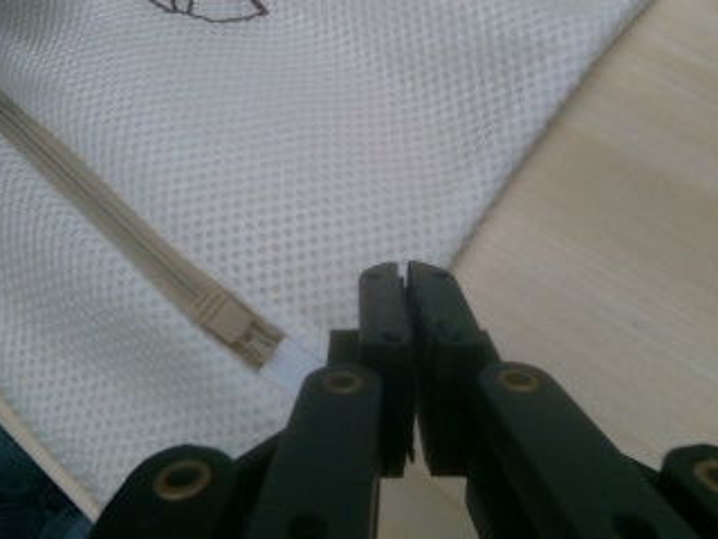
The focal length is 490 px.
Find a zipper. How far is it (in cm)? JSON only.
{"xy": [205, 302], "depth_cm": 15.9}
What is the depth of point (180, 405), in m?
0.150
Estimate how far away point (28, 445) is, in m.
0.163
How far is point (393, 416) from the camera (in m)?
0.073
